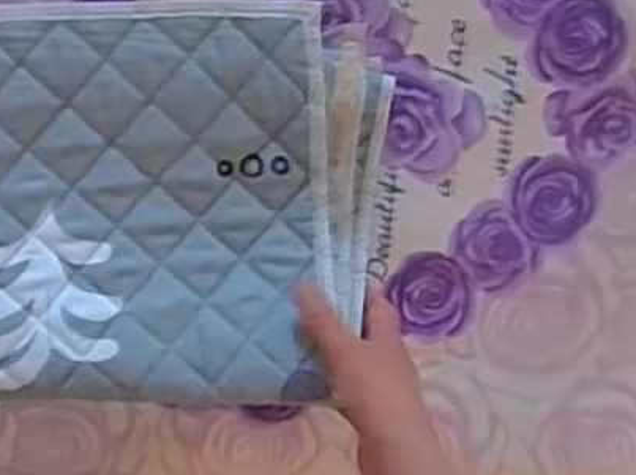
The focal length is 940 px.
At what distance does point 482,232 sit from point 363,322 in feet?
0.407

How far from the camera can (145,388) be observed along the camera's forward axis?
0.599 metres

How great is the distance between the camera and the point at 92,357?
591 mm

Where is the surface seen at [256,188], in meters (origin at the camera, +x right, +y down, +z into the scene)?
(-0.041, -0.032, 0.619)

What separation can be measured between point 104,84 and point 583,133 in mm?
339

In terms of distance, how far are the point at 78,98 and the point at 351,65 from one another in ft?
0.591

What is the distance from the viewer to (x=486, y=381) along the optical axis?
74.6 cm

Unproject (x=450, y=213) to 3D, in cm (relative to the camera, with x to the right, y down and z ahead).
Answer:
(9.6, -1.8, 69.5)

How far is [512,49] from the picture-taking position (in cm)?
66.8

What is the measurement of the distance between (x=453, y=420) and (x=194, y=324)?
0.239m

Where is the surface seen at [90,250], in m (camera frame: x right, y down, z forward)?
(-0.148, 0.008, 0.601)

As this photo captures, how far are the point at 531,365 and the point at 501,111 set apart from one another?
7.89 inches

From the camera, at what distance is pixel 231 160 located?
0.612 meters

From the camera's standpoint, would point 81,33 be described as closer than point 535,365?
Yes

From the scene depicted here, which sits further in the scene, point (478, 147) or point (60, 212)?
point (478, 147)

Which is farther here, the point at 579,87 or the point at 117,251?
the point at 579,87

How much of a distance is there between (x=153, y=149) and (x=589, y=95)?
311 millimetres

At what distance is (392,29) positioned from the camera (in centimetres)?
65.3

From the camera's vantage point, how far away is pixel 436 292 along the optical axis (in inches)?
28.05

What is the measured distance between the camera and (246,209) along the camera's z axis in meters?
0.623

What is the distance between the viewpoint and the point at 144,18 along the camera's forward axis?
1.912 feet
